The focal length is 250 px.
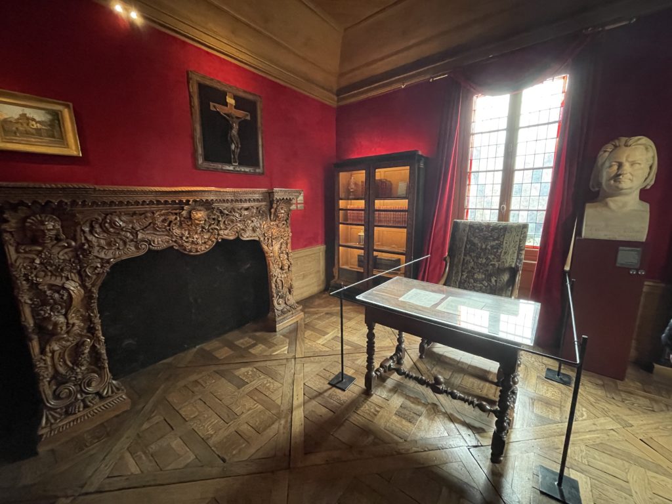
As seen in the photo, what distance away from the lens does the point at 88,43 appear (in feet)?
5.97

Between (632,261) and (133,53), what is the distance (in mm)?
4271

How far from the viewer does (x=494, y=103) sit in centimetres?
285

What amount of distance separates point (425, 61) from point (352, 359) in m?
3.47

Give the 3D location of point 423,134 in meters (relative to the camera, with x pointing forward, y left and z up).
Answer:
(3.26, -1.13, 1.50)

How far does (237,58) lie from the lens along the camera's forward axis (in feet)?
8.79

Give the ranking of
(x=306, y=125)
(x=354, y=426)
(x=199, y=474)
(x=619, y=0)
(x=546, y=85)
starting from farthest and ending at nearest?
1. (x=306, y=125)
2. (x=546, y=85)
3. (x=619, y=0)
4. (x=354, y=426)
5. (x=199, y=474)

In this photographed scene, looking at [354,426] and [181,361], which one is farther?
[181,361]

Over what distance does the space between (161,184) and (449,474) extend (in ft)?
9.87

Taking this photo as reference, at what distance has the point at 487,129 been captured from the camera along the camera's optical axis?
292cm

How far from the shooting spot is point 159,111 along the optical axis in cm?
221

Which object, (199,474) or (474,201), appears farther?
(474,201)

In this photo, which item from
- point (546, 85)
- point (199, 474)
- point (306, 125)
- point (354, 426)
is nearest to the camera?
point (199, 474)

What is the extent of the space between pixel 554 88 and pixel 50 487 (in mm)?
4807

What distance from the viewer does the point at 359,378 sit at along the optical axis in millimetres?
2176

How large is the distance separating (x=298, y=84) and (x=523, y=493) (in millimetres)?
4233

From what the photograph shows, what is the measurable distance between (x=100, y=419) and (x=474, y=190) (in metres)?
4.05

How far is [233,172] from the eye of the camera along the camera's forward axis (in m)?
2.82

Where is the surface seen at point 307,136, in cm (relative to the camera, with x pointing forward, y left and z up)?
(361, 41, 165)

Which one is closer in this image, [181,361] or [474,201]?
[181,361]

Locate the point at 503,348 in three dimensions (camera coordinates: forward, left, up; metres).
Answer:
(1.34, -0.88, -0.51)

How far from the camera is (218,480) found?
138cm

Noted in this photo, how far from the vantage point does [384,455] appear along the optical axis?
1.50 m
